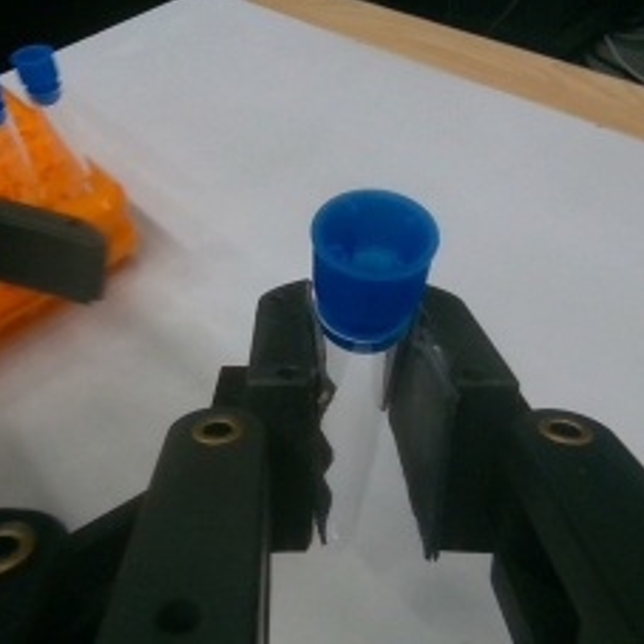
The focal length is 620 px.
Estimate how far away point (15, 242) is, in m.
0.17
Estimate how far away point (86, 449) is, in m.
0.25
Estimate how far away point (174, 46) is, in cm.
50.6
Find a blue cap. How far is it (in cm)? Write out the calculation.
Pixel: (375, 239)
Endpoints: (375, 191), (375, 350)
Size in pixels = 350 − 191 = 159 px
Actual size ≈ 2.1 cm
Distance = focal length × actual size / size in pixels = 620 × 2.1 / 159 = 8.2 cm
